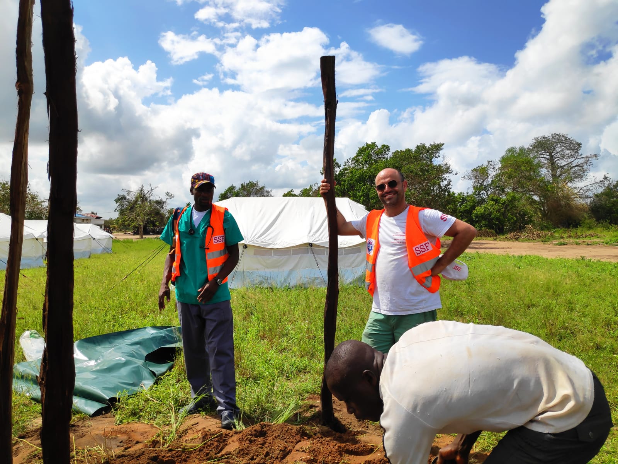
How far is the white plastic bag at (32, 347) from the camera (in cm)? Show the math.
Edges: (32, 329), (32, 361)
Real span ≈ 36.0 cm
Span in the image = 361 - 329 = 32 px
Focal length ≈ 410 px
Depth = focal length · real span / span in the image = 410 · 36.0 / 32 = 461.2 cm
